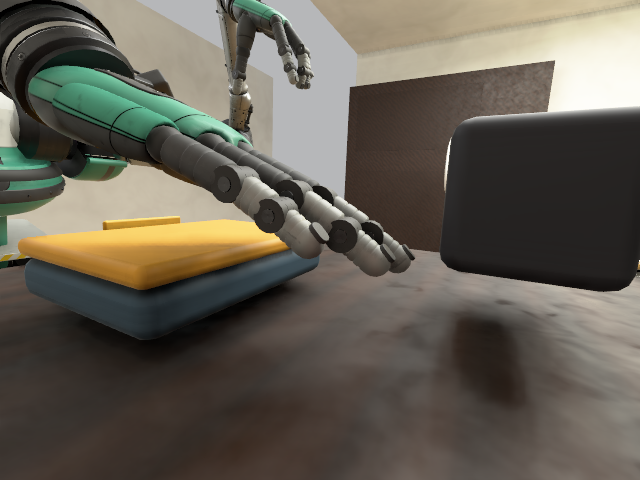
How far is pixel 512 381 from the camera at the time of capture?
0.497ft

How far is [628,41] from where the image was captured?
8.787ft

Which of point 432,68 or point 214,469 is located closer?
point 214,469

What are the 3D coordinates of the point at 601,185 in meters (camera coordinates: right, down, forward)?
(0.131, -0.025, 0.140)

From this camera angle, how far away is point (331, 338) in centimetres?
18.8

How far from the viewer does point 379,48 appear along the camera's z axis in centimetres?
362.6

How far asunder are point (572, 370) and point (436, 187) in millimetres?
3496

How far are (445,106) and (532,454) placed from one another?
3.71m

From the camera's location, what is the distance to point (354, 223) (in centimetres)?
12.5

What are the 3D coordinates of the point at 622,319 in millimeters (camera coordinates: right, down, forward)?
(237, 62, 236)

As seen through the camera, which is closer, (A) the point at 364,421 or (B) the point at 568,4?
(A) the point at 364,421

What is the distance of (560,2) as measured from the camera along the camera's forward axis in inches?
104.29

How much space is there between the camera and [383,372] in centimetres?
15.5

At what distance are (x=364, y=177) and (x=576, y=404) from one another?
12.314 ft

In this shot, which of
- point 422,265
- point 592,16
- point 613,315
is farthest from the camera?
point 592,16

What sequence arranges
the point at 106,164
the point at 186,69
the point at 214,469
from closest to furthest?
the point at 214,469 < the point at 106,164 < the point at 186,69

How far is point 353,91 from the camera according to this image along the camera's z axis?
12.126 ft

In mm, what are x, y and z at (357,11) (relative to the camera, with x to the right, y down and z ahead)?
(360, -2192, 2896)

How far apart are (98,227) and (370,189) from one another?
9.533ft

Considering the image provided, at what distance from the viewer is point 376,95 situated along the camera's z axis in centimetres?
356.9

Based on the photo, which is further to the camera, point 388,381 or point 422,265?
point 422,265

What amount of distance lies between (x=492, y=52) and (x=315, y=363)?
4034 millimetres

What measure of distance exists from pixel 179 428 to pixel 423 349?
0.13 metres
